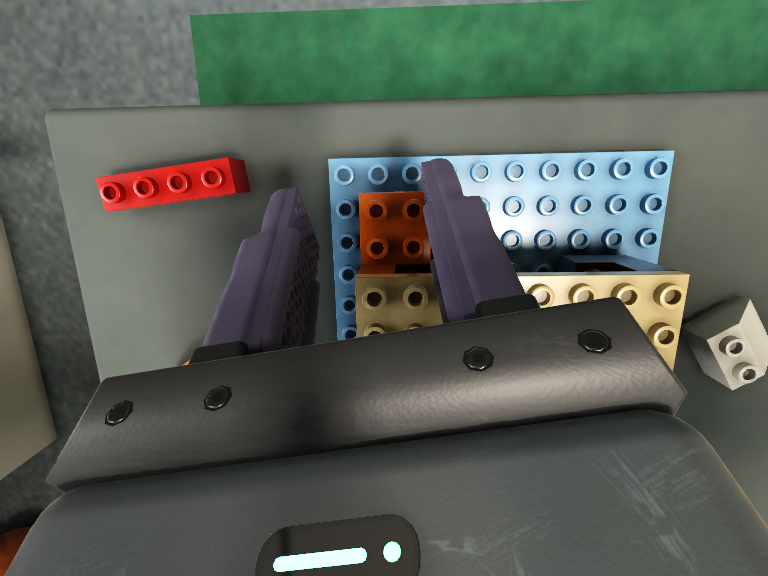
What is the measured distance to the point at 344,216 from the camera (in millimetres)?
190

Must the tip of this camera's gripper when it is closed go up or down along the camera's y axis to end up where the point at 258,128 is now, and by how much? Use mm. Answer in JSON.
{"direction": "up", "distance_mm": 47}

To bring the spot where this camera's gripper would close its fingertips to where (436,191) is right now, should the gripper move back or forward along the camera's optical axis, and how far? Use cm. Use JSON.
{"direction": "back", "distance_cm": 2.8}

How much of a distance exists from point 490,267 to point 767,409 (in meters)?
0.235

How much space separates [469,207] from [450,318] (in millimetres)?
39

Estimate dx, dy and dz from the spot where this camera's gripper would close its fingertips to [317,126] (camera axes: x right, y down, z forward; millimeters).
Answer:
(-25, -47, 40)

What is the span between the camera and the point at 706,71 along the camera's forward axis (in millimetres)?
845

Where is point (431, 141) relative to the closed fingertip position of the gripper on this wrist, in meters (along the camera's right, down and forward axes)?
(0.029, -0.040, 0.040)

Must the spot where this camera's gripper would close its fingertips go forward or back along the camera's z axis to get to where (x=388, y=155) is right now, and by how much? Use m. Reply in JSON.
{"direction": "forward", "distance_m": 0.042}

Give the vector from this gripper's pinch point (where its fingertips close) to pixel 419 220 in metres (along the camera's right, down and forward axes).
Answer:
(0.022, 0.001, 0.024)

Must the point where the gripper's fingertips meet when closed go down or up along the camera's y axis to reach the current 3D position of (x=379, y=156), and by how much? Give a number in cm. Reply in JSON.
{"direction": "up", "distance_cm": 3.3}

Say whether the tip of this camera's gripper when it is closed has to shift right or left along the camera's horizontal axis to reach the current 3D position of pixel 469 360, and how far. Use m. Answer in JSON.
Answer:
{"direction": "right", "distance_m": 0.020}

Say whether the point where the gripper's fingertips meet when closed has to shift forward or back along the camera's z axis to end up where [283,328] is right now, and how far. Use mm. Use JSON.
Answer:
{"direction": "back", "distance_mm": 46}

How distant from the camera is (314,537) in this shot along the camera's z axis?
0.152ft

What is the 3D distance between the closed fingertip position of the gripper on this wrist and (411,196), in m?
0.030

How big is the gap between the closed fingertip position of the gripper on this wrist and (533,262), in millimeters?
94

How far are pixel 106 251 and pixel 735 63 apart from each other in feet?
3.887

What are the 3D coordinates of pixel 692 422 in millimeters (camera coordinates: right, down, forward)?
(172, 75, 220)

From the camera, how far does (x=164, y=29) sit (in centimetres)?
87.0

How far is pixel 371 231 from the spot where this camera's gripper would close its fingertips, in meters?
0.027
